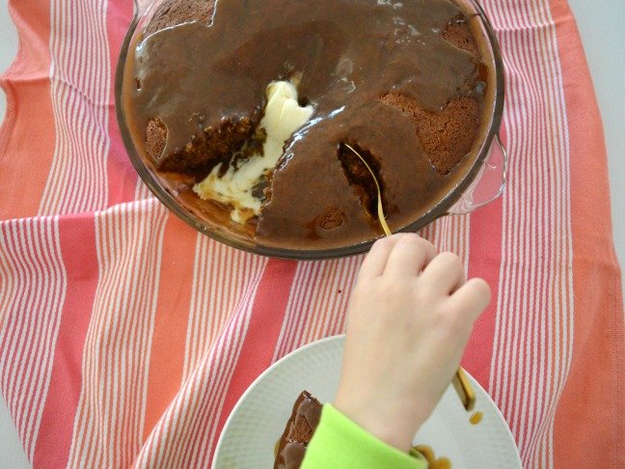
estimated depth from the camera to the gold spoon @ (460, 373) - 517 mm.
